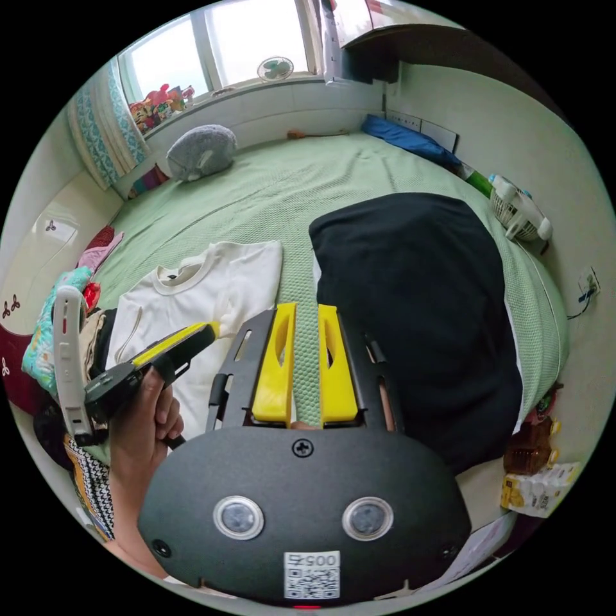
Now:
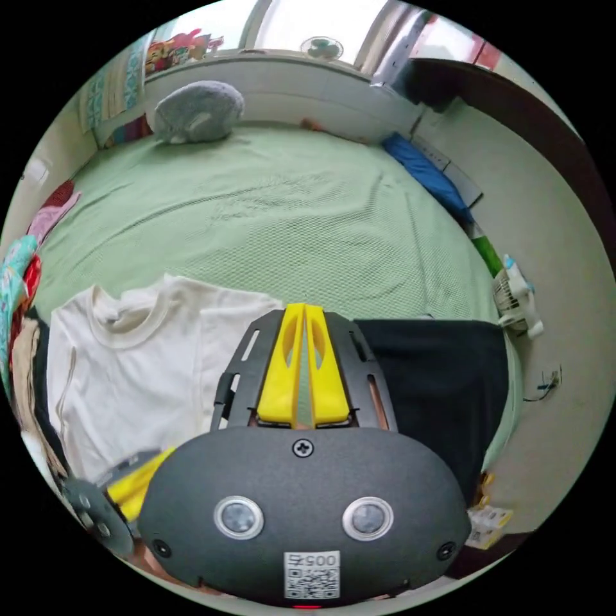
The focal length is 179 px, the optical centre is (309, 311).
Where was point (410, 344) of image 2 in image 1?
[352, 213]
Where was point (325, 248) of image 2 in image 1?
[311, 205]
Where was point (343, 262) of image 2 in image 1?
[325, 209]
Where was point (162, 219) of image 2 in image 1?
[200, 223]
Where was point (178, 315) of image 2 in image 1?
[219, 264]
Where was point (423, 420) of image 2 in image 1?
[372, 249]
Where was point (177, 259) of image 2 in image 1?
[215, 237]
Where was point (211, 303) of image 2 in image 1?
[239, 251]
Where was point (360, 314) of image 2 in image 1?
hidden
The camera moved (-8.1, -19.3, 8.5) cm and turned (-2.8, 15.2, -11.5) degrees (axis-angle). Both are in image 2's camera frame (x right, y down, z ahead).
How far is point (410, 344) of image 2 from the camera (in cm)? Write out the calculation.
Match in image 1: (352, 213)
Lens distortion: too large to triangulate
Depth ≈ 17.6 cm
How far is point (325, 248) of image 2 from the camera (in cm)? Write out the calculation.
Match in image 1: (311, 205)
Lens distortion: too large to triangulate
Depth ≈ 34.4 cm
